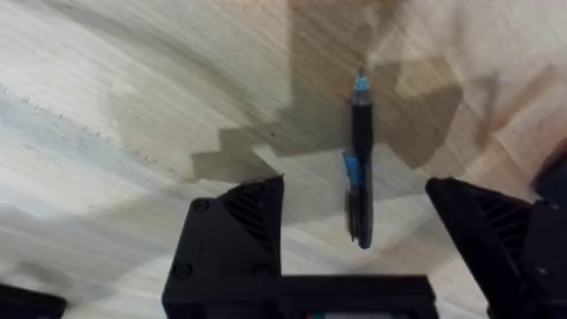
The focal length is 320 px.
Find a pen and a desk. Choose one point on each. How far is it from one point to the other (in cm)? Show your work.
Pen: at (361, 159), depth ≈ 19.5 cm
Desk: at (107, 106), depth ≈ 15.7 cm
Offset in the image plane ≈ 13.5 cm
Depth offset = 19.5 - 15.7 = 3.8 cm
Total distance = sqrt(offset in the image plane^2 + depth offset^2) = sqrt(13.5^2 + 3.8^2) = 14.0 cm
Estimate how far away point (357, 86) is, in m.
0.17
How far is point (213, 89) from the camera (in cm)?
16.1
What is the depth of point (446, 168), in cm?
22.3
